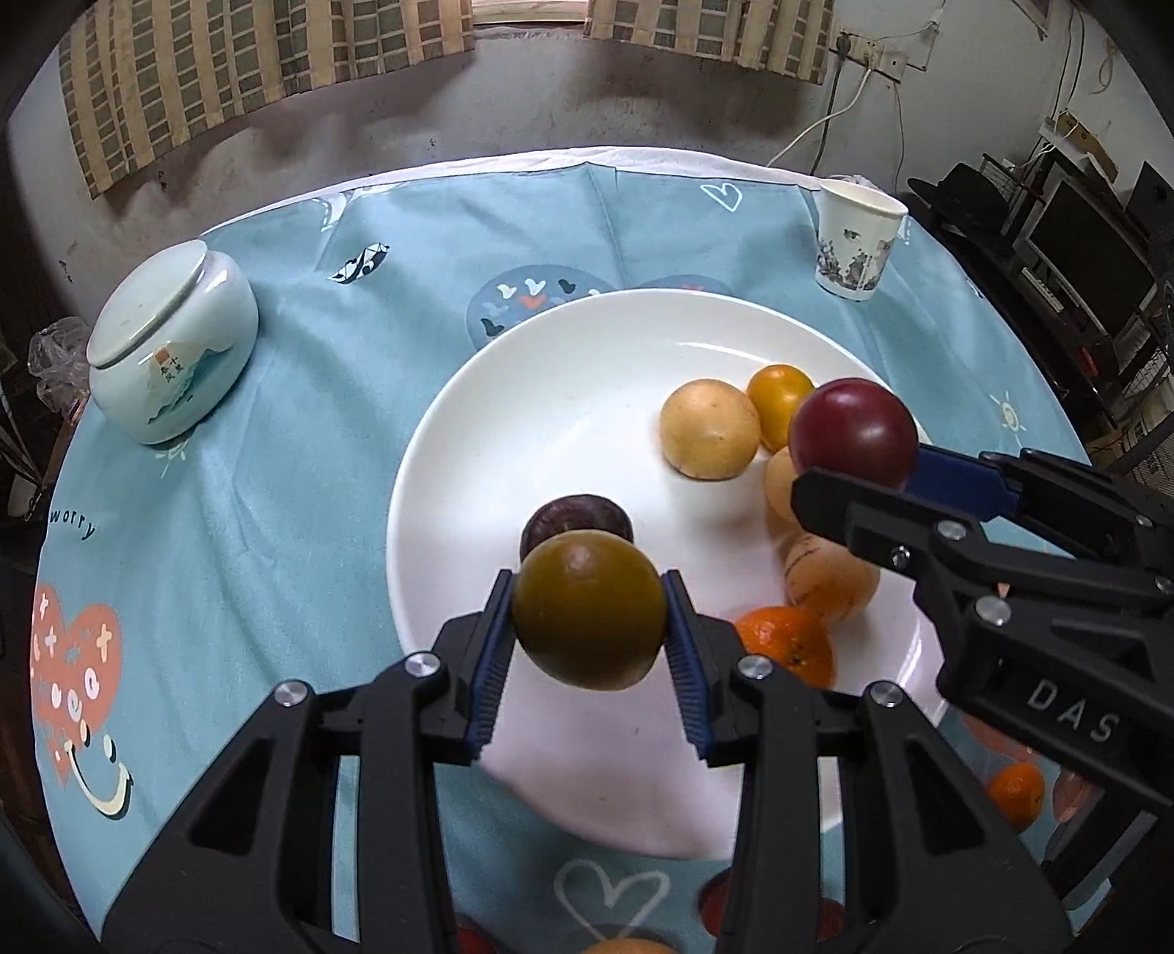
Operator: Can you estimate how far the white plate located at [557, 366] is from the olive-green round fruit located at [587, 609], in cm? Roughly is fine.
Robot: 14 cm.
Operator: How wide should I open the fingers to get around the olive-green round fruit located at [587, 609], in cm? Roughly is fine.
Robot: 4 cm.
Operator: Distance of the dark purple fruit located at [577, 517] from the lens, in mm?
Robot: 161 mm.
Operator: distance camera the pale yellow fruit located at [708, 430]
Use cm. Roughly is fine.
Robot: 18 cm.
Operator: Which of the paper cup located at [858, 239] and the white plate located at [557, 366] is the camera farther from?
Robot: The paper cup.
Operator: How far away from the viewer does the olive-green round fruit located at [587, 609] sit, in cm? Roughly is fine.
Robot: 9 cm.
